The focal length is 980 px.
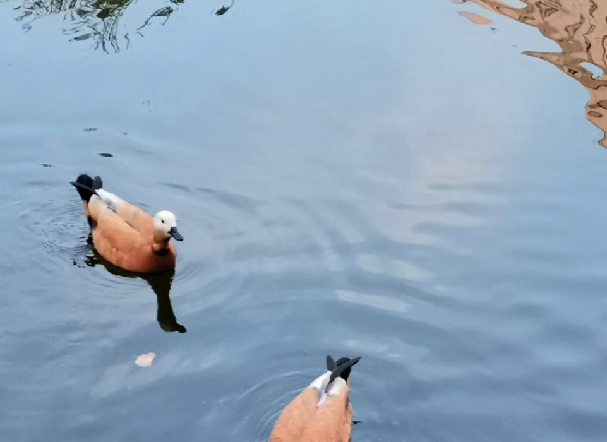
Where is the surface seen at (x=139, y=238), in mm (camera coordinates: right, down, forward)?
(-1364, 144, 8115)

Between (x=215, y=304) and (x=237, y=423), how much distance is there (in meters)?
1.36

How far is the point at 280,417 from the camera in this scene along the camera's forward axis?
6.37m

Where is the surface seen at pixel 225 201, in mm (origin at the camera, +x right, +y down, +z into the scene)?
(-694, -170, 8692)

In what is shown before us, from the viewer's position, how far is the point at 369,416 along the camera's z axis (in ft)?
21.6

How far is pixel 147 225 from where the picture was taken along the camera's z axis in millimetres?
8183

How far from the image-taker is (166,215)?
7834 millimetres

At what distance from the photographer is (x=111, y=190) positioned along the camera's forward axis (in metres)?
8.92

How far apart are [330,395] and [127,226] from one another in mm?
2704

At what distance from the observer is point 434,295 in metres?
7.61

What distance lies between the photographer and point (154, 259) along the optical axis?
8.08 metres

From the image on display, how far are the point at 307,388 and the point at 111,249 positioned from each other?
2.46 m

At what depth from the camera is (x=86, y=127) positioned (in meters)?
9.64

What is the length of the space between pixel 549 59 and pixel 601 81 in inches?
26.6

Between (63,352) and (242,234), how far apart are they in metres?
1.98

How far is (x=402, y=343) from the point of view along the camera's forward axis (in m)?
7.15

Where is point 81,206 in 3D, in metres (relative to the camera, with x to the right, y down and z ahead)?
(-2.01, -0.14, 8.84)

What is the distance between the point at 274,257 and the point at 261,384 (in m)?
1.52
